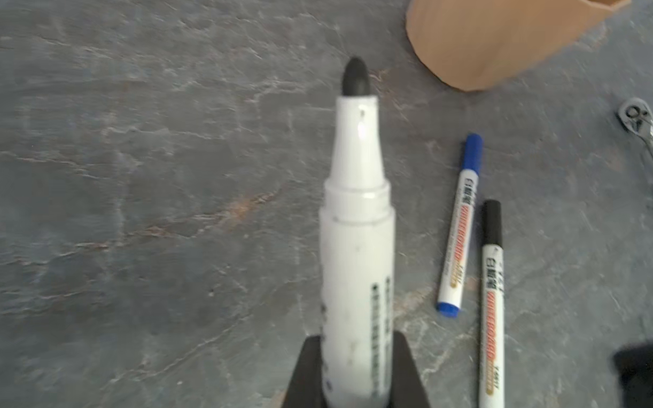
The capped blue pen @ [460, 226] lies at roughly 259 millimetres from the camera.
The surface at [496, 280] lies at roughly 256 millimetres from the camera.
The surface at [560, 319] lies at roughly 281 millimetres from the camera.
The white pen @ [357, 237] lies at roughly 61 millimetres from the camera.
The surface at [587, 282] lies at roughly 300 millimetres from the camera.
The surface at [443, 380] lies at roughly 239 millimetres from the camera.
